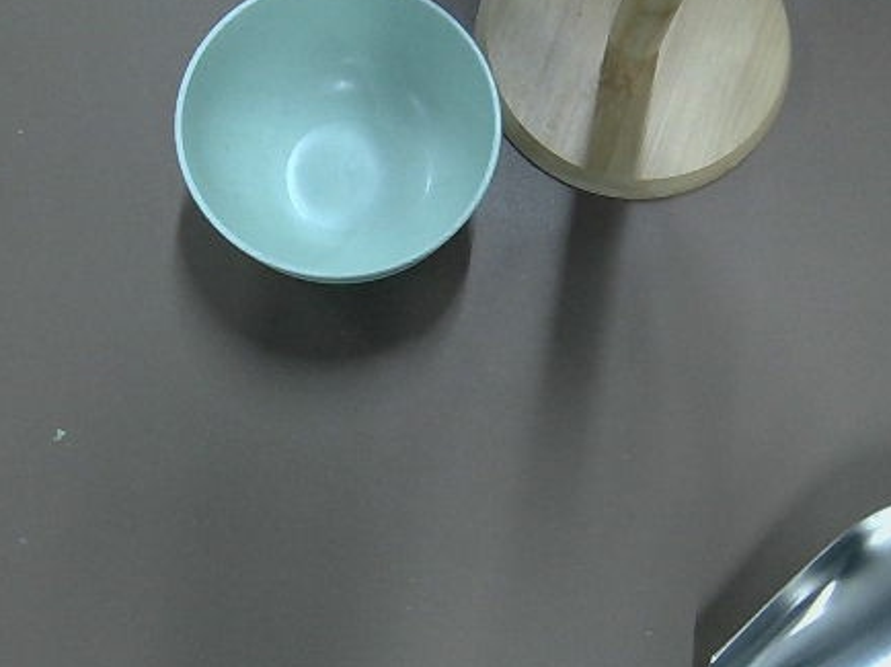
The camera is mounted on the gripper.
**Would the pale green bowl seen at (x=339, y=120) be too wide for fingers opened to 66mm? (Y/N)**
Y.

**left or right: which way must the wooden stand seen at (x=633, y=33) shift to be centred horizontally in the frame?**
left

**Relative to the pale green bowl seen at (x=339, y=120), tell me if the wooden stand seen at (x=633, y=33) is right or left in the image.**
right

